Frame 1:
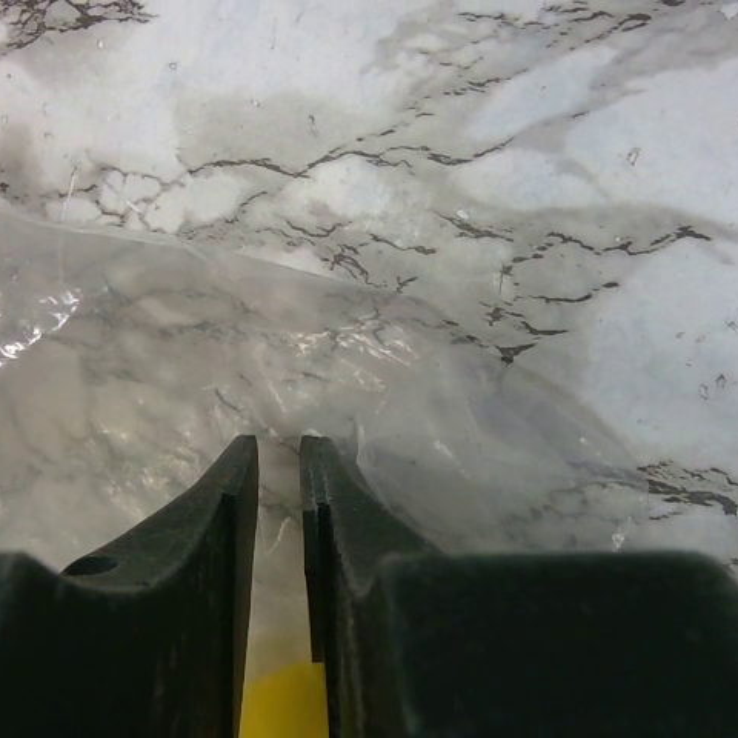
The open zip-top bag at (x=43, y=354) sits 8.0 inches from the camera.
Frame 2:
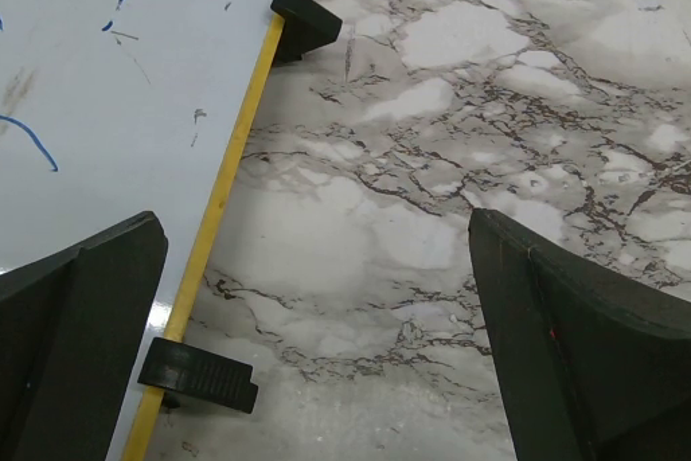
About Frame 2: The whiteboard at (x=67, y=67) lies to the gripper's left.
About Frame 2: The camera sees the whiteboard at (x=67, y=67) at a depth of 7.1 inches.
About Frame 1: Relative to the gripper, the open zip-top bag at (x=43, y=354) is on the left.
